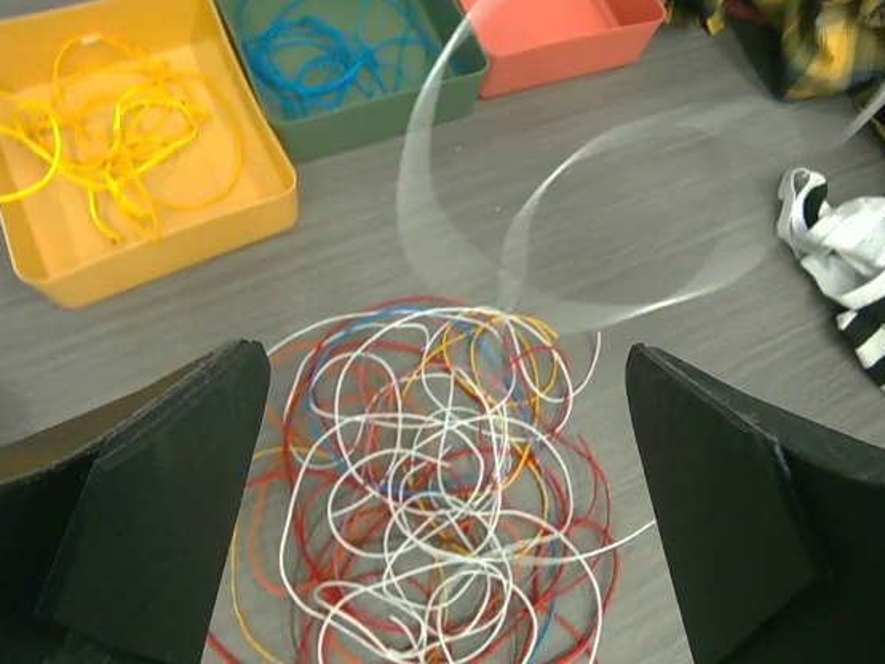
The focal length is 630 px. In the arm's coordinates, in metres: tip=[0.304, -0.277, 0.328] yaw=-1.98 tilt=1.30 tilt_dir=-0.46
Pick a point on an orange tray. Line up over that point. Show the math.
Orange tray: pixel (59, 249)
Going straight down, the gripper lands at: (370, 491)
Gap right in the picture ≈ -0.227 m
Gap up in the picture ≈ 0.161 m
Picture right, in the arm's axes = (cos(yaw), sin(yaw)) = (cos(-1.98), sin(-1.98)) = (-0.398, -0.917)
Picture up, in the arm's axes = (-sin(yaw), cos(yaw)) = (0.917, -0.398)
Move = gap right * picture right + gap up * picture up = -0.227 * (-0.398, -0.917) + 0.161 * (0.917, -0.398) = (0.238, 0.144) m
Target = tip + move = (0.304, -0.277) + (0.238, 0.144) = (0.542, -0.133) m
Distance to move = sqrt(0.238^2 + 0.144^2) = 0.278 m
Lined up already (within 0.02 m)? 0.278 >= 0.02, so no
